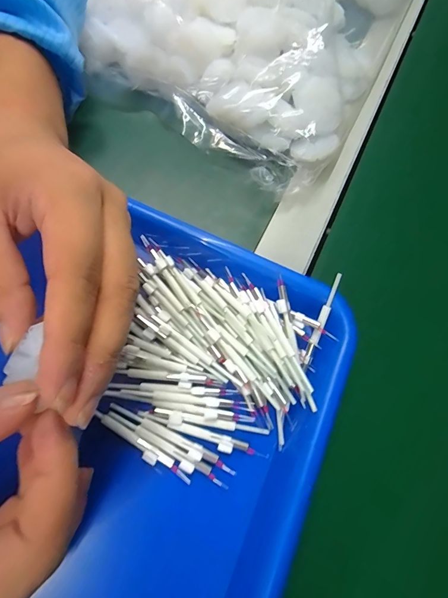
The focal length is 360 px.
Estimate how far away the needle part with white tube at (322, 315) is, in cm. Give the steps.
Endpoints: (341, 273), (303, 368)
Actual size ≈ 6.3 cm
Apparent size = √((341 − 303)² + (368 − 273)²) = 102 px
Depth = focal length × actual size ÷ apparent size = 360 × 6.3 ÷ 102 = 22.2 cm
